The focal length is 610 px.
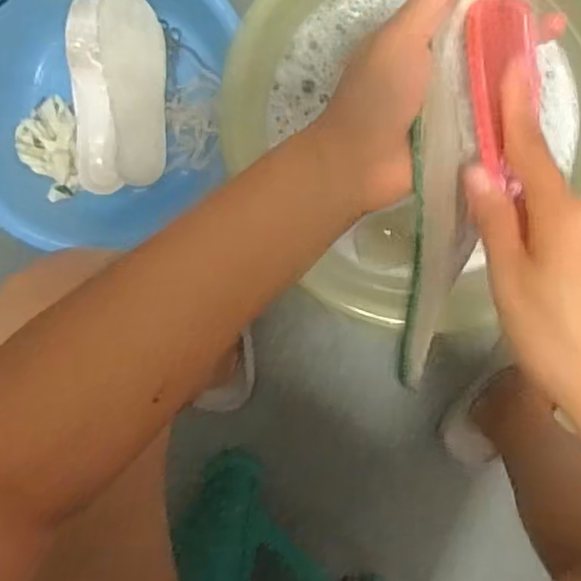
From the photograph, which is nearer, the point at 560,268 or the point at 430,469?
the point at 560,268

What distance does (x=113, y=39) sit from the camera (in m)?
0.68

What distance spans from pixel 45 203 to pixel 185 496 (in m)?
0.36

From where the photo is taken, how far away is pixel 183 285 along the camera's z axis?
28.1cm

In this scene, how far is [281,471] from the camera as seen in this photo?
77.9 centimetres

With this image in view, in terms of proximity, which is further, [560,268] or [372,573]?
[372,573]

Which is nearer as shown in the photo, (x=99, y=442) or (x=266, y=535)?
(x=99, y=442)

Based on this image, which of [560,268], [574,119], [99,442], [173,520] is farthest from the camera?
[173,520]

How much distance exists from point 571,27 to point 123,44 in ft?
1.62

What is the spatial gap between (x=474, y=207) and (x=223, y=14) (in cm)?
44.5

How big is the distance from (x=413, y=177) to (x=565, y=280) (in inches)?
3.33

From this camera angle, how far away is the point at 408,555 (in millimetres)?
801

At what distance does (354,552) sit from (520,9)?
683mm

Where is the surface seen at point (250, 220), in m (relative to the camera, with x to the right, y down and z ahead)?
(-0.017, -0.033, 0.276)

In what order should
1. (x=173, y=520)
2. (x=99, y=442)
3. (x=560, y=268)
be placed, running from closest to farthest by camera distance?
1. (x=560, y=268)
2. (x=99, y=442)
3. (x=173, y=520)

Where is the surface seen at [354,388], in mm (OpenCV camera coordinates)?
(82, 111, 778)

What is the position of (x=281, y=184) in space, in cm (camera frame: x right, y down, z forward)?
(-0.3, -4.9, 27.3)

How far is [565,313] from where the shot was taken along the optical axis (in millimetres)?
253

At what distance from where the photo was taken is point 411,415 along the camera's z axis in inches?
30.86

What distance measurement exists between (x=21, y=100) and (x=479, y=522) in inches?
28.63

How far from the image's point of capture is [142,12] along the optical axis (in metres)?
0.67

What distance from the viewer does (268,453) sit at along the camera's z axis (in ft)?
2.54

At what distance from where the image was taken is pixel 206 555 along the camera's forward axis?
0.76 meters
